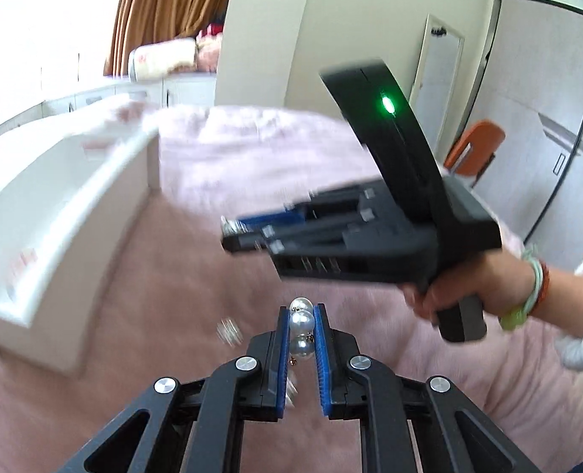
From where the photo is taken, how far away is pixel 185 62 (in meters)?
1.274

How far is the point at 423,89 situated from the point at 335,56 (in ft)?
2.247

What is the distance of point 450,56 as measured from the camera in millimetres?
1268

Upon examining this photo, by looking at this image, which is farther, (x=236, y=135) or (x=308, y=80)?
(x=308, y=80)

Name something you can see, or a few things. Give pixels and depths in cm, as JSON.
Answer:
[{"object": "orange chair", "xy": [475, 147], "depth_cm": 86.0}]

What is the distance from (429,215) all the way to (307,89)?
1.470 meters

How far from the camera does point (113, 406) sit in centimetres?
13.1

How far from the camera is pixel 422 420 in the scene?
5.3 cm

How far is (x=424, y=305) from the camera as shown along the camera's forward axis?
154 mm

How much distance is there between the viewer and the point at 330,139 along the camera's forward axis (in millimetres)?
664

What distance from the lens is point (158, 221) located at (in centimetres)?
30.3

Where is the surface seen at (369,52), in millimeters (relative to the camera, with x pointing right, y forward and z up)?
(463, 1233, 1123)

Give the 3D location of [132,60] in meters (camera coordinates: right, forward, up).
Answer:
(-1.016, 1.148, 1.141)

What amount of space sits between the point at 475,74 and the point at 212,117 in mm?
1932

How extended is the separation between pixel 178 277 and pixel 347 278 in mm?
192

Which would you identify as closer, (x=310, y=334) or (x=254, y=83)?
(x=310, y=334)

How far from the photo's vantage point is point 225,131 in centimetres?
60.3
